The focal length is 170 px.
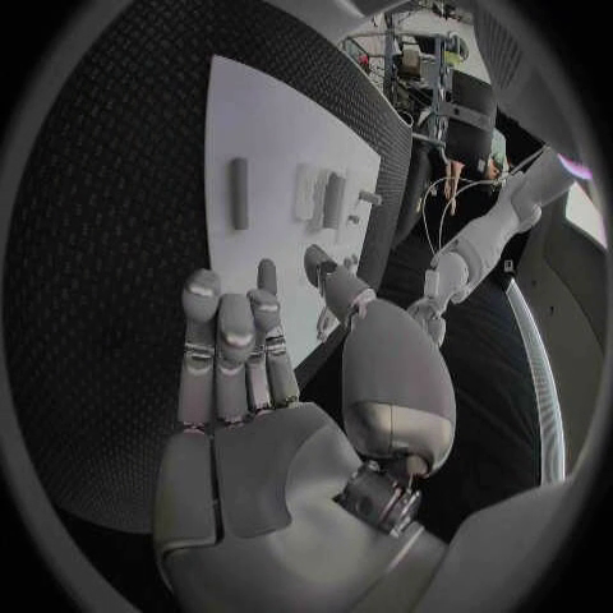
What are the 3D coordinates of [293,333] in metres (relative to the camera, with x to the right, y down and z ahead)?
(-0.016, 0.041, 0.313)

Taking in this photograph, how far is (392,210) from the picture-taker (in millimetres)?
544

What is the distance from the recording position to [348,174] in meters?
0.249

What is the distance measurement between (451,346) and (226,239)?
1.461 m

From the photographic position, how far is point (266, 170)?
0.148 metres

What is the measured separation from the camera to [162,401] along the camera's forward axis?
148 mm

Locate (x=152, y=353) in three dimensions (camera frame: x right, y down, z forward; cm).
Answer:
(-14.2, 3.6, 12.6)

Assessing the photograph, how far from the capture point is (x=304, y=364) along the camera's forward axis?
43.0 centimetres

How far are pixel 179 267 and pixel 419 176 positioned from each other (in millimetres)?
1606

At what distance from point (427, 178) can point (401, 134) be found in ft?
4.268

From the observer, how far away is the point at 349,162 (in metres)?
0.239

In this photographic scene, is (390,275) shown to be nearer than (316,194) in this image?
No

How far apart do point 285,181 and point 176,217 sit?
11.4cm

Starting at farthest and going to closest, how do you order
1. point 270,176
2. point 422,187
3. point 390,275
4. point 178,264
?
point 390,275 > point 422,187 > point 270,176 > point 178,264

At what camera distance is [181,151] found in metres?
0.090

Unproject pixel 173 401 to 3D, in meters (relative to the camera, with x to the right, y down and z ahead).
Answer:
(-0.153, 0.092, 0.160)

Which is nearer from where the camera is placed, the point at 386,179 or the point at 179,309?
the point at 179,309

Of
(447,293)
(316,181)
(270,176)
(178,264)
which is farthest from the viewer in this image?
(447,293)

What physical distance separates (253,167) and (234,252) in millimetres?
67

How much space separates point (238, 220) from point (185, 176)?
0.053 meters

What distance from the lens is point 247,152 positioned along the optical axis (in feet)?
0.412

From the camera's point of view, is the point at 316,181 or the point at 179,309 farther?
the point at 316,181

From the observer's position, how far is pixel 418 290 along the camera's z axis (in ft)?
5.037
